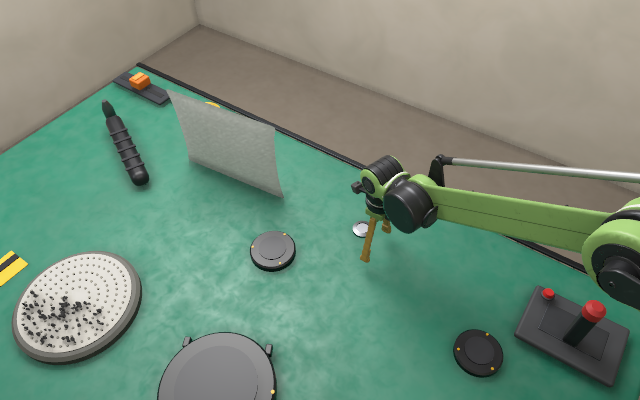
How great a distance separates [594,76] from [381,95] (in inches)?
45.40

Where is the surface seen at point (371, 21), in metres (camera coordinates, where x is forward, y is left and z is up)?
(2.642, -0.279, 0.966)

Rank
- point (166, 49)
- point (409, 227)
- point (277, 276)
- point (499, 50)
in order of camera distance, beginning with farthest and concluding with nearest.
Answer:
1. point (166, 49)
2. point (499, 50)
3. point (277, 276)
4. point (409, 227)

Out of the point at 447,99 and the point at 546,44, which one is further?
the point at 447,99

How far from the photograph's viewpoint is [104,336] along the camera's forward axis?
115.6 cm

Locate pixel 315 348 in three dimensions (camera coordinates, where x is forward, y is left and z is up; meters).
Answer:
(1.149, 0.011, -0.350)

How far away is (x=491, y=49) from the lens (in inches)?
92.28

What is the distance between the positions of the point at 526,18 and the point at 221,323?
1.860 m

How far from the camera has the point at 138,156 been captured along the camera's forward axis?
152.2 centimetres

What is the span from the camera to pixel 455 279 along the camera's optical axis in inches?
49.56

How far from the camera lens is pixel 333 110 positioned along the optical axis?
2.856m

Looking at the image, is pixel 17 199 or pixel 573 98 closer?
pixel 17 199

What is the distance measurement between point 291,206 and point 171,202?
0.360 m

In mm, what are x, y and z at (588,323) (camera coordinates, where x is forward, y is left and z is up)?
(1020, -561, -258)

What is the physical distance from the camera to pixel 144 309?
122.8cm

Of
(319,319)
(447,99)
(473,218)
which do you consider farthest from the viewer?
(447,99)

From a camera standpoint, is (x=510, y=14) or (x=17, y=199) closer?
(x=17, y=199)

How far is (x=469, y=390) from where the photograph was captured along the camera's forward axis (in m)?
1.077

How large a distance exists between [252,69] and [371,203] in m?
2.252

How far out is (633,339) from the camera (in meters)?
1.142

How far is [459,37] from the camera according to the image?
2401mm

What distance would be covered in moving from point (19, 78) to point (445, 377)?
2646mm

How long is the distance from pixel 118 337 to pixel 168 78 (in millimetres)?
1040
